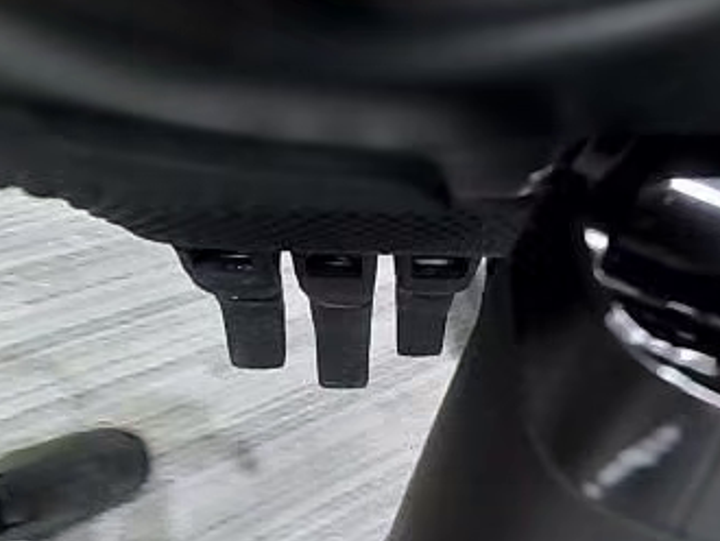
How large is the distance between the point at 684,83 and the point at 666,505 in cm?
4.7

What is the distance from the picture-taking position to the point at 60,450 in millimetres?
479

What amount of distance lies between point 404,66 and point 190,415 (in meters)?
0.592

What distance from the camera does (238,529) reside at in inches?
23.65

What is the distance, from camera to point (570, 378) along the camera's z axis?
7.7 cm

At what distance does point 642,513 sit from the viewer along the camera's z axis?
2.89 inches

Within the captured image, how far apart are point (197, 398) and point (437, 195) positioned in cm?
57.7

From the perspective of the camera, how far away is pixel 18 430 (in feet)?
1.890

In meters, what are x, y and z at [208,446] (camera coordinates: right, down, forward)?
(-0.136, 0.160, 0.609)

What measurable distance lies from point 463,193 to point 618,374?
27mm

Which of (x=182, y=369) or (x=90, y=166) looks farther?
(x=182, y=369)

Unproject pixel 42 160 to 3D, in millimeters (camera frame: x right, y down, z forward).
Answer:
(-31, -11, 71)

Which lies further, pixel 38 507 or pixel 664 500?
pixel 38 507

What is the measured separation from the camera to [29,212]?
619 millimetres

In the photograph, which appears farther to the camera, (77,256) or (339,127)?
(77,256)

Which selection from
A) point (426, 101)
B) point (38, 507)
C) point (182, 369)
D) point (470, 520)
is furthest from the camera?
point (182, 369)

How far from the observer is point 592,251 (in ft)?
0.252

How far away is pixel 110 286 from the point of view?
62.0 centimetres

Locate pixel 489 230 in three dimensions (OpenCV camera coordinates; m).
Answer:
(0.017, -0.005, 0.086)

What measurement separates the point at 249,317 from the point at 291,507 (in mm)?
510

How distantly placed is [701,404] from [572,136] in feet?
0.104

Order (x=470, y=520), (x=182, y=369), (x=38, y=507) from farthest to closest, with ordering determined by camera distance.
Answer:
(x=182, y=369)
(x=38, y=507)
(x=470, y=520)

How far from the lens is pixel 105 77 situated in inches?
2.46
